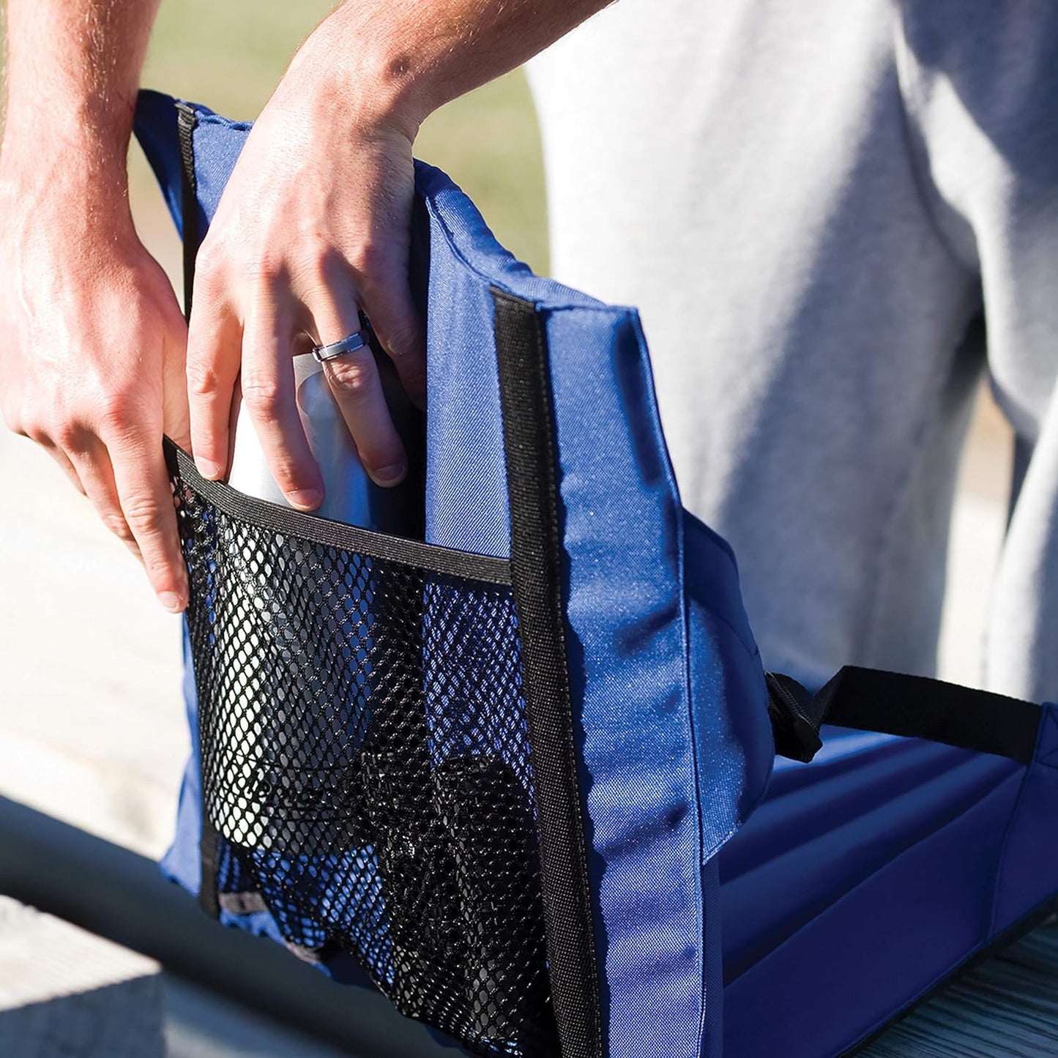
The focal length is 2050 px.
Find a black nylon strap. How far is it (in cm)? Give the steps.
Location: (900, 712)
Edge pixels: (769, 703), (1038, 723)
Size in pixels = √((1038 - 769)² + (723 - 703)²) = 270 px
Real size ≈ 11.9 cm
Distance = focal length × real size / size in pixels = 2050 × 11.9 / 270 = 90.4 cm
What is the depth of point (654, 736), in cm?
75.2
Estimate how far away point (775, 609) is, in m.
1.206
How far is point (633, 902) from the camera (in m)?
0.776
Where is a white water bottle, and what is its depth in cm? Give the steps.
Location: (285, 630)
Edge pixels: (261, 846), (320, 364)
Size in pixels = √((320 - 261)² + (846 - 364)²) = 486 px
Real size ≈ 20.1 cm
Distance = focal length × real size / size in pixels = 2050 × 20.1 / 486 = 84.8 cm
